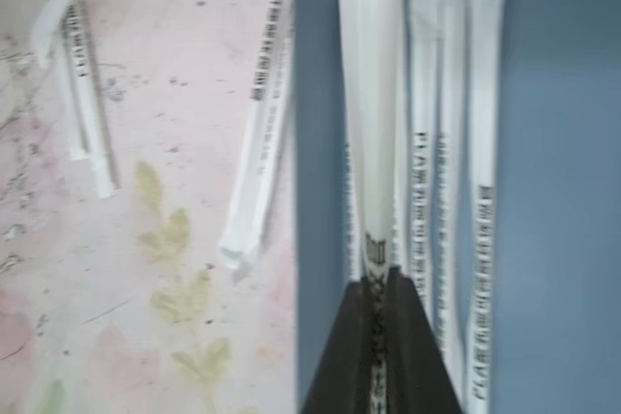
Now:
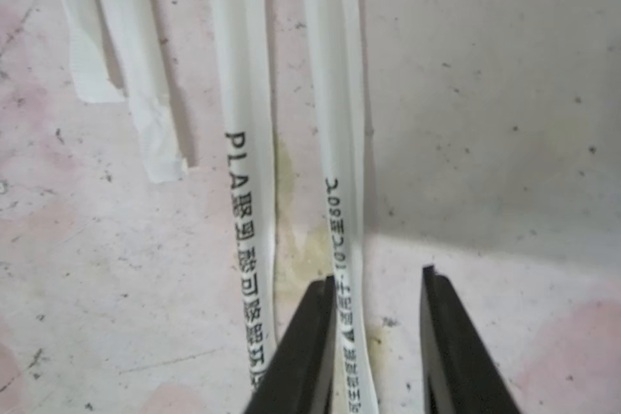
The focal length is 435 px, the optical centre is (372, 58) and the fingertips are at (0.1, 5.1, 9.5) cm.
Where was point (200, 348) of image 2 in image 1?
[123, 299]
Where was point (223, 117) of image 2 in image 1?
[131, 161]
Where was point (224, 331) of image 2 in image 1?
[134, 286]
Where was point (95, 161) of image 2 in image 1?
[77, 192]
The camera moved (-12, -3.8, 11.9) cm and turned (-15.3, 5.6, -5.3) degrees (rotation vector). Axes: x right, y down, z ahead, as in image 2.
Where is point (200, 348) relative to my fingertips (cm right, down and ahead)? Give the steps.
Same point in image 1: (123, 299)
Lens distortion: small
With the camera's turn undone = (123, 299) rotated by (15.3, -5.6, 5.3) degrees = (76, 150)
Disparity in y = 150 - 348 = -198 px
Pixels from centre = 150 - 58 = 92 px
Depth = (focal length * move down - pixels from centre * move ahead) / disparity = (435 * (-3.8) - 92 * 11.9) / (-198) = (-1653 - 1094.8) / (-198) = -2747.8 / (-198) = 13.9 cm
Right of the camera: about -5.5 cm
Down from the camera: about 8.7 cm
From the fingertips = (right, down, depth) - fingertips = (-5.5, 8.7, 13.9) - (0.1, 5.1, 9.5) = (-5.6, 3.6, 4.4) cm
Between the fingers? no
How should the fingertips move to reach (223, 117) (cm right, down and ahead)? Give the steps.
Same point in image 1: (131, 161)
Lens distortion: small
With the camera's turn undone = (131, 161) rotated by (15.3, -5.6, 5.3) degrees = (74, 20)
Disparity in x = 74 - 223 = -149 px
Pixels from centre = 74 - 372 = -298 px
Depth = (focal length * move right - pixels from centre * move ahead) / disparity = (435 * (-12) - (-298) * 11.9) / (-149) = (-5220 - (-3546.2)) / (-149) = -1673.8 / (-149) = 11.2 cm
Right of the camera = (x - centre x) * depth / focal length = (223 - 372) * 11.2 / 435 = -3.8 cm
Down from the camera = (y - centre y) * depth / focal length = (117 - 58) * 11.2 / 435 = 1.5 cm
From the fingertips = (right, down, depth) - fingertips = (-3.8, 1.5, 11.2) - (0.1, 5.1, 9.5) = (-3.9, -3.6, 1.7) cm
Between the fingers? no
